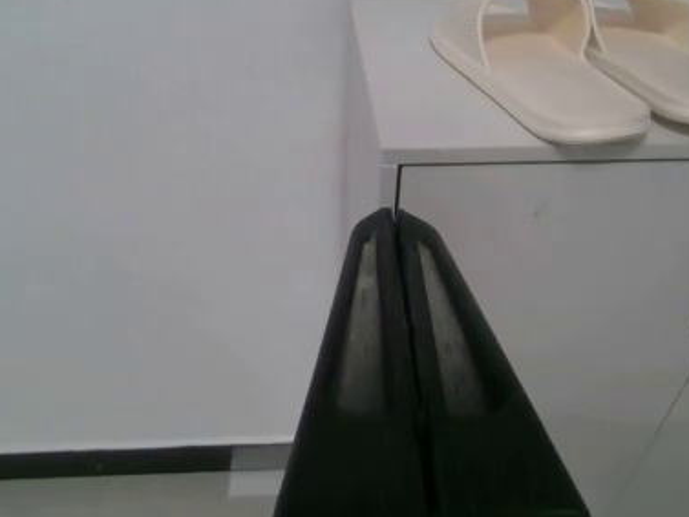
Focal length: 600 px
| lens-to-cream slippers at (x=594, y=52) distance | 14 inches. |
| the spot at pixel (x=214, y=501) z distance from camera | 33 inches. |
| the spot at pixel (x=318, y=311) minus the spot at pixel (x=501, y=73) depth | 14 inches. |
